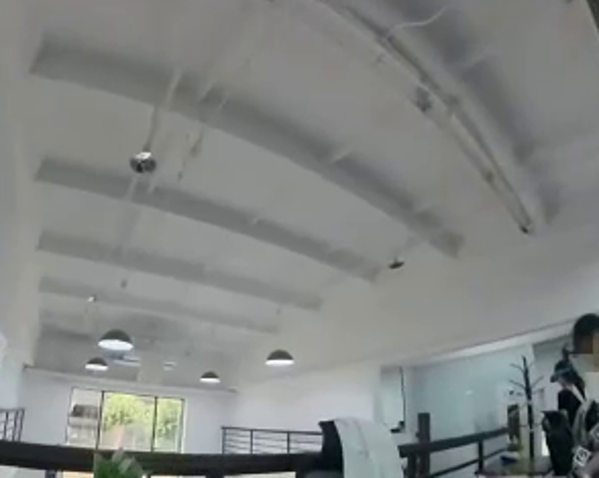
- Say how far the point at (37,135) is from the point at (115,226). Answer in m. Tell me briefly.
- Between the point at (37,135) and the point at (115,226), the distance is 1.74 meters.
- Need depth of the point at (404,257) from the camera. Answer in m. Tell me briefly.
- The depth of the point at (404,257) is 5.60 meters.
- Please tell me the depth of the point at (37,135) as seen from the camera. Answer in m. Tell me briefly.
- The depth of the point at (37,135) is 2.41 meters.
- Let me know the depth of the point at (243,287). Answer in m. Tell me briefly.
- The depth of the point at (243,287) is 5.68 meters.
- Along the viewing direction, how far away is the point at (76,216)? Answer in m. Tell me briefly.
- The camera is separated from the point at (76,216) by 3.49 meters.
- Depth to the point at (115,226), please. Answer in m. Tell me briefly.
- Relative to the camera, the point at (115,226) sits at a depth of 3.86 meters.
